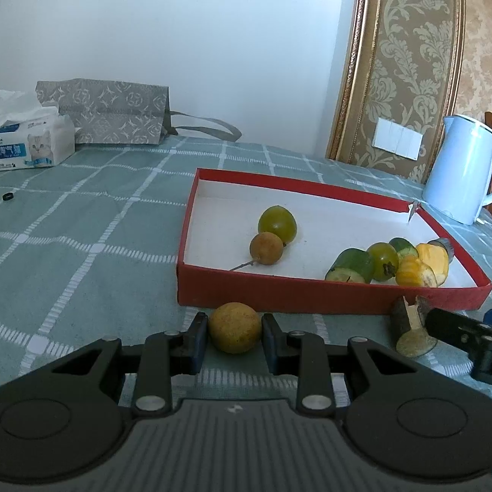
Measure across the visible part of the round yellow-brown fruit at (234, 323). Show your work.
Physical size ≈ 2.7 cm
Edges: (234, 302), (234, 353)
Size in pixels = 353 − 302 = 51 px
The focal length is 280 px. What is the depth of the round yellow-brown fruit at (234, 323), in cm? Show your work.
Depth = focal length × physical size / size in pixels = 280 × 2.7 / 51 = 14.8 cm
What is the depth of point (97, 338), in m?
0.148
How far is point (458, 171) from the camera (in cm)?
44.8
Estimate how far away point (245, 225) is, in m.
0.282
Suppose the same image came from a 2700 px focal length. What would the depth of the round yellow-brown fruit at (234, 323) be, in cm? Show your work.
Depth = focal length × physical size / size in pixels = 2700 × 2.7 / 51 = 142.9 cm
